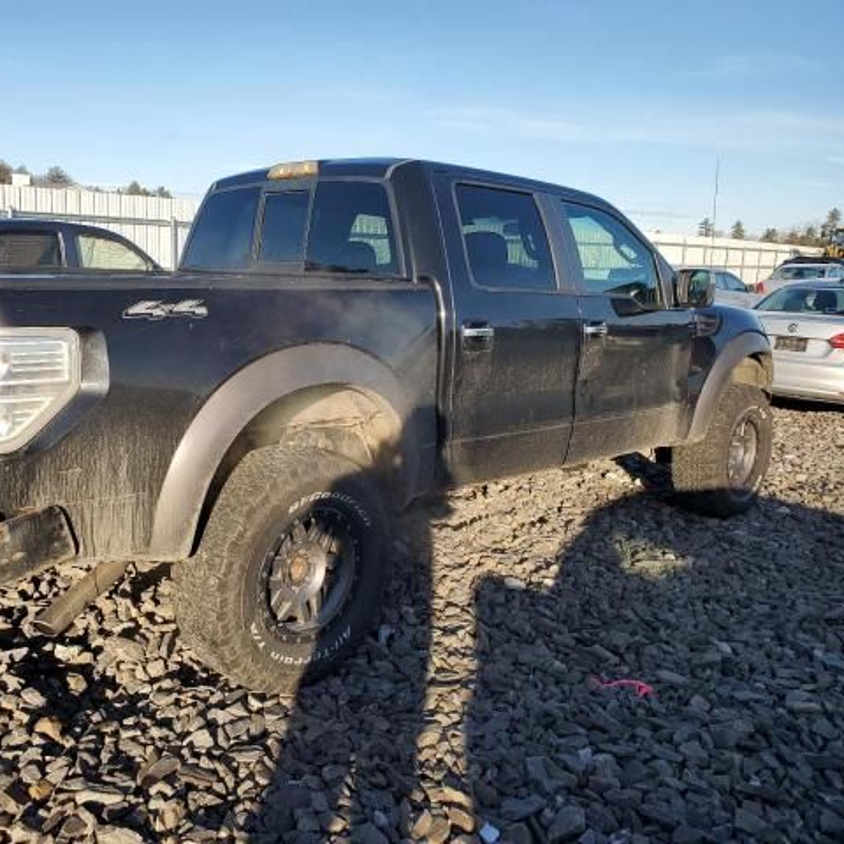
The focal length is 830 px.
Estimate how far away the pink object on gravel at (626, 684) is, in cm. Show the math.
Opposite edges: (591, 679), (654, 691)
Real size ≈ 25.7 cm
Size in the image = √((654 - 591)² + (691 - 679)²) = 64 px
Depth = focal length × real size / size in the image = 830 × 25.7 / 64 = 333.3 cm
